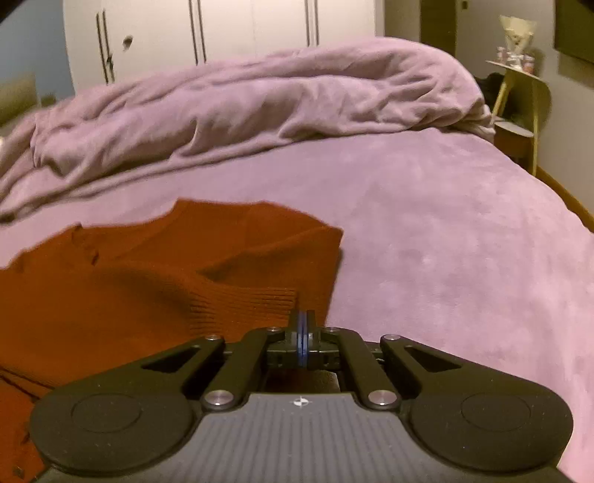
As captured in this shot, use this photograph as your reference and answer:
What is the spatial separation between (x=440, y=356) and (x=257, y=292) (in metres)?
0.13

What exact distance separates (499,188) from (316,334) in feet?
1.08

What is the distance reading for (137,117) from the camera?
380mm

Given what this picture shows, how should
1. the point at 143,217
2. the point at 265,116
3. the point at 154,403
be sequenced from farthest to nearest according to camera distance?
1. the point at 265,116
2. the point at 143,217
3. the point at 154,403

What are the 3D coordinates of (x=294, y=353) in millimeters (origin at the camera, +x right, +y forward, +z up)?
(-2, 91, -35)

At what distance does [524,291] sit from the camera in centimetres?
17.1

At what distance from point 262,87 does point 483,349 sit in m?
0.46

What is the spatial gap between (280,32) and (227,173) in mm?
1738

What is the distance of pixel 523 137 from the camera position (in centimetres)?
127.6

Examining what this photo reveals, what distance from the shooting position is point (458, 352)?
147mm

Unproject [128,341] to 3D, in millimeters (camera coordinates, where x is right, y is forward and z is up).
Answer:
(-121, 161, -64)

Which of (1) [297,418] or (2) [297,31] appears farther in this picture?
(2) [297,31]

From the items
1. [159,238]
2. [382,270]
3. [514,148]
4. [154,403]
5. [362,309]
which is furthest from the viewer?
[514,148]

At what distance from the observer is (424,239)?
227 millimetres

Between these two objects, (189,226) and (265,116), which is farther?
(265,116)

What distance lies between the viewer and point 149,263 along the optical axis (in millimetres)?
216

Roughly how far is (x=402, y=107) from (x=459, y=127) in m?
0.13

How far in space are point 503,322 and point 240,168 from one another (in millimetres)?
356

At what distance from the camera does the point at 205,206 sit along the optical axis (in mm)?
277

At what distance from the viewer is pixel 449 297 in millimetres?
179

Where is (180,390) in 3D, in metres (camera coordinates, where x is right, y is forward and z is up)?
(-0.029, 0.056, -0.034)

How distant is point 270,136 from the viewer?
417 mm

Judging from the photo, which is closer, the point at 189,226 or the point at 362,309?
the point at 362,309
